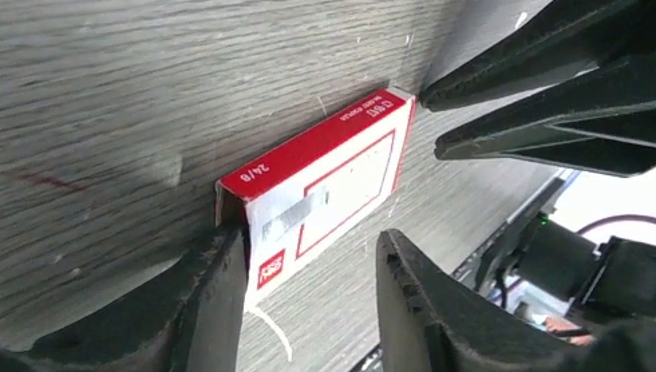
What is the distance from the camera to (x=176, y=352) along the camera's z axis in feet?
0.249

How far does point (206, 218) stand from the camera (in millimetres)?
140

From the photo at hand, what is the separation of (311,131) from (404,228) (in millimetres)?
126

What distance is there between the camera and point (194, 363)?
84 mm

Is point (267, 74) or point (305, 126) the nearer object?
point (267, 74)

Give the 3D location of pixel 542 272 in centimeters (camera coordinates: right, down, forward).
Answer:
(19.5, 7.8, 53.1)

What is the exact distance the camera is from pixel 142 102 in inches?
4.14

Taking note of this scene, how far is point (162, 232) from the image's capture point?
129mm

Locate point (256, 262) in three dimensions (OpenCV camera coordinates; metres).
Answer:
(-0.018, 0.020, 0.149)

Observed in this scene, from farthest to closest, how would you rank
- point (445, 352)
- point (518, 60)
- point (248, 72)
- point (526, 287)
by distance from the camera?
point (526, 287) > point (518, 60) > point (248, 72) > point (445, 352)

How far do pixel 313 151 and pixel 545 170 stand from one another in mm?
426

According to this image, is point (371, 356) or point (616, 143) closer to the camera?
point (616, 143)

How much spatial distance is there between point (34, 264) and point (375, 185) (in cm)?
11.0

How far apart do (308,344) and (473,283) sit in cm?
28.0

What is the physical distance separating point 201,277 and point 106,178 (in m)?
0.026

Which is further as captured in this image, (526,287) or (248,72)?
(526,287)

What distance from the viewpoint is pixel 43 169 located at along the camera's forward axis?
95mm

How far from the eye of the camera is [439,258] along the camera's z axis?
1.181 feet

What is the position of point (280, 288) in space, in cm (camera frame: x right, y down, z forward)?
(-1.6, 3.4, 19.3)

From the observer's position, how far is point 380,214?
236mm

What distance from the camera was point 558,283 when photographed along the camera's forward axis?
0.524m

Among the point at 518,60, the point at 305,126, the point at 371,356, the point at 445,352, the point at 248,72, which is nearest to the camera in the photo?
the point at 445,352

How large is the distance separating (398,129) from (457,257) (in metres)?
0.244
